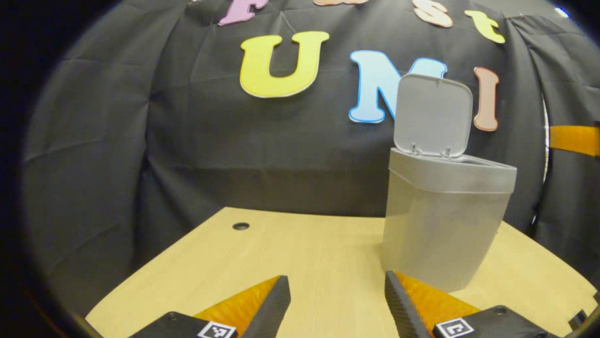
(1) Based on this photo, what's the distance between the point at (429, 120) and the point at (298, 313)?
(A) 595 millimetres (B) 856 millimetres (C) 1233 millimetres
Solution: (A)
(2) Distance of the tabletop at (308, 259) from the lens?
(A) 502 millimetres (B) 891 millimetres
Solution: (A)
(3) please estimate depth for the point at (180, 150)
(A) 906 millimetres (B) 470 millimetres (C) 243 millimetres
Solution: (A)
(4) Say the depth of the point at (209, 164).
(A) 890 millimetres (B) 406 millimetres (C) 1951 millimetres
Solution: (A)
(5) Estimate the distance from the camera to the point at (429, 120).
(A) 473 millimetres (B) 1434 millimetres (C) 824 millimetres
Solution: (A)
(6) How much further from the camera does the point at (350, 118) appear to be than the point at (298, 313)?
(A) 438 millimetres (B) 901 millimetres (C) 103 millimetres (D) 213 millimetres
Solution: (A)
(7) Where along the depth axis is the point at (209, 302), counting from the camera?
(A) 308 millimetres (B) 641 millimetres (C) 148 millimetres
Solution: (A)
